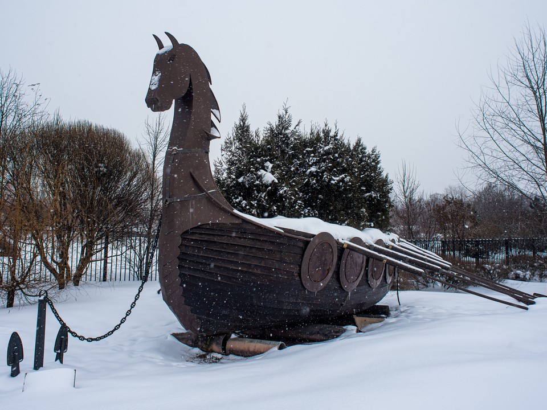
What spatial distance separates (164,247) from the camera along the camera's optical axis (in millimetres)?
3334

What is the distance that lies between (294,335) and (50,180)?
6942 millimetres

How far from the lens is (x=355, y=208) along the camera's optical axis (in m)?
12.8

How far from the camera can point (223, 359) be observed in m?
3.81

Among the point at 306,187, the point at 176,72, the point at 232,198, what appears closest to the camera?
the point at 176,72

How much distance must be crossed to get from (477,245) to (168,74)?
12160mm

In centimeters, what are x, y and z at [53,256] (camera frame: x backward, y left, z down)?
(-702, 433, 101)

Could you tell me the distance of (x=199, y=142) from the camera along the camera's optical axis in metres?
3.55

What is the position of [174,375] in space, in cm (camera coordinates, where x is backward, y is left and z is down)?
(-265, 73, 127)

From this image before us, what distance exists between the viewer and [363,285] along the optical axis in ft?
17.2

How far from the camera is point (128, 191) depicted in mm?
10023

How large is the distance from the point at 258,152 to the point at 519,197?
292 inches

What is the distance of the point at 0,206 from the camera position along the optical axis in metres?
5.74

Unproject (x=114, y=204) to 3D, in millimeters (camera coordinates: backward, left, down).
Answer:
(-9711, 4316, -8)

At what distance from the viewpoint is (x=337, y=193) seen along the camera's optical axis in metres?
13.0

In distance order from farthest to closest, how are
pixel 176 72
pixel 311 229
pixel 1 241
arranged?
pixel 1 241 → pixel 311 229 → pixel 176 72

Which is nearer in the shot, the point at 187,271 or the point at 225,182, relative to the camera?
the point at 187,271

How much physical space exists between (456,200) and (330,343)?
12433mm

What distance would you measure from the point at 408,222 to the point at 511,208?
5.10m

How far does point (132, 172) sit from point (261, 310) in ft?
25.6

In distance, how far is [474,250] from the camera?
39.7ft

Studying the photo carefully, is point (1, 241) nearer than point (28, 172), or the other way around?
point (1, 241)
